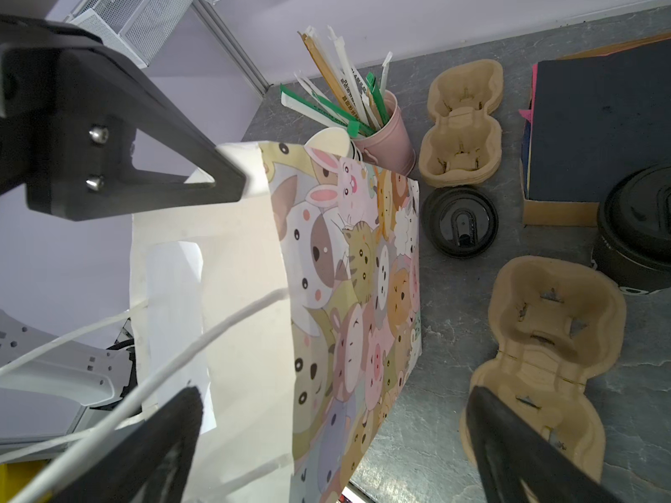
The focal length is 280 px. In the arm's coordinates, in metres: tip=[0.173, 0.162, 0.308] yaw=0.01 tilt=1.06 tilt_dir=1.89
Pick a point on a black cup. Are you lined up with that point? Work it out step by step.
Black cup: pixel (662, 242)
Where the gripper would land if lowered straight down: (455, 416)
Offset right in the picture ~ 0.179 m
Offset up in the picture ~ 0.103 m
Picture right, in the arm's axes = (cos(yaw), sin(yaw)) = (cos(0.01), sin(0.01)) = (1.000, 0.010)
Picture up, in the arm's axes = (-sin(yaw), cos(yaw)) = (-0.010, 1.000)
Move = offset right * picture right + offset up * picture up = 0.179 * (1.000, 0.010) + 0.103 * (-0.010, 1.000) = (0.178, 0.105) m
Goal = tip + move = (0.173, 0.162) + (0.178, 0.105) = (0.351, 0.267) m
Distance to move = sqrt(0.178**2 + 0.105**2) = 0.207 m
Lined up (within 0.02 m)? 0.207 >= 0.02, so no
